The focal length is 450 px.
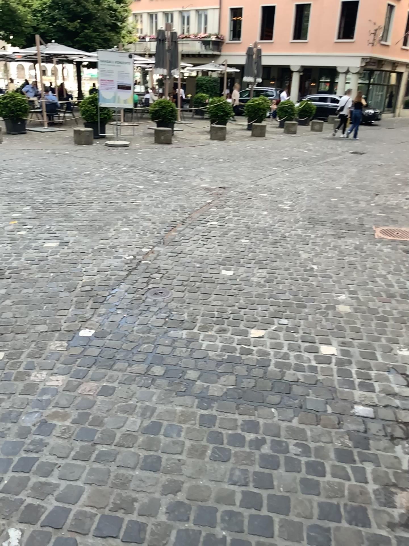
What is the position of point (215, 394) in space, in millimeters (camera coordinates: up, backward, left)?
(-677, -2404, -61)

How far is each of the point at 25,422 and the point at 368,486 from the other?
155cm

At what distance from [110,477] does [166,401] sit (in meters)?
0.56

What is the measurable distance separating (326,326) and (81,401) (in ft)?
5.69

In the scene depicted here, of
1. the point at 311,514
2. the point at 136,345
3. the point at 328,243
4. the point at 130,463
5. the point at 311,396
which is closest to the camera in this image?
the point at 311,514

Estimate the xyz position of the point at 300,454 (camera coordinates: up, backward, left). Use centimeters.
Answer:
(-82, -199, -43)

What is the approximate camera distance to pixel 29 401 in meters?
2.30

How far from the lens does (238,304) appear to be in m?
3.46

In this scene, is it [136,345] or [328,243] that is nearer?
[136,345]

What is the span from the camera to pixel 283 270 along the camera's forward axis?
4.16 metres

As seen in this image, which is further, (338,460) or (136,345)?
(136,345)

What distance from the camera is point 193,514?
1.69m

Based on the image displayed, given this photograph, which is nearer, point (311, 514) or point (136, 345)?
point (311, 514)

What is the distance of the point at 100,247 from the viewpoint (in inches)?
181

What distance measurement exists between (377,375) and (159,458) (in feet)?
4.43

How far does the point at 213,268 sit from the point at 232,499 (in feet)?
8.39

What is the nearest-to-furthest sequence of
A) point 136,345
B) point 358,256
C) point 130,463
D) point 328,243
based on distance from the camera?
point 130,463 < point 136,345 < point 358,256 < point 328,243

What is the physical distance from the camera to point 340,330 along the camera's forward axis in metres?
3.11

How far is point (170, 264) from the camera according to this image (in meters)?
4.23

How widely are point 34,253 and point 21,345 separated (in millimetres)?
1752

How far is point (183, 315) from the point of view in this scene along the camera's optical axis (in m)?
3.27

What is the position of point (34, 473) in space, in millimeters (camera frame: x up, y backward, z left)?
(-840, -1843, 691)

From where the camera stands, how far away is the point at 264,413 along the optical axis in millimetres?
2254
